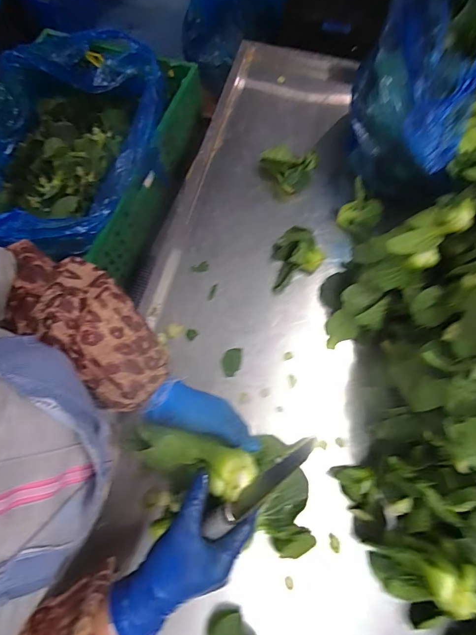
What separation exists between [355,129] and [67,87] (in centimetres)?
64.8

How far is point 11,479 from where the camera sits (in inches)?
9.22

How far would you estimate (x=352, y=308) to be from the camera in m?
0.533

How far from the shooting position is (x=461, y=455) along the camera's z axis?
0.347 metres

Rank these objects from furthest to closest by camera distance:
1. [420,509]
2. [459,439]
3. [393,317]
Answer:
[393,317] > [420,509] > [459,439]

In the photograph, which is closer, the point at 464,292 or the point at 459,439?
the point at 459,439

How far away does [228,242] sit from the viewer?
1.987ft

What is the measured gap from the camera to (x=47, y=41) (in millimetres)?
746

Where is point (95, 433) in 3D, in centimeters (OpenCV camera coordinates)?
(-14.0, 11.2, 34.9)

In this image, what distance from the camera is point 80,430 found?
31.9 cm

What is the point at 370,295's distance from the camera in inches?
20.31

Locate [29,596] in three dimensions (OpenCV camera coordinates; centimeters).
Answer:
(-15.3, 20.4, 27.0)

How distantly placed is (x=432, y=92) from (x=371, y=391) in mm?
421

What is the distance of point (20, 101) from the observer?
0.729 meters

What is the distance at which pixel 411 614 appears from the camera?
1.473 ft

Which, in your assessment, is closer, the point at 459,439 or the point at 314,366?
the point at 459,439

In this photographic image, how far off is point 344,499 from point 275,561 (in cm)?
11.9

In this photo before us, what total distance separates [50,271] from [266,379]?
32.9 centimetres

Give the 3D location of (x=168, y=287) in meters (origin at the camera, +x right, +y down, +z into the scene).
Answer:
(-0.114, -0.050, 0.574)

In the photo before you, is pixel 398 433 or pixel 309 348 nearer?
pixel 398 433

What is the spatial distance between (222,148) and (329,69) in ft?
1.040

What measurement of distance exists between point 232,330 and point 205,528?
281 mm

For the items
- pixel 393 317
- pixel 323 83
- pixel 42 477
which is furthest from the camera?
pixel 323 83
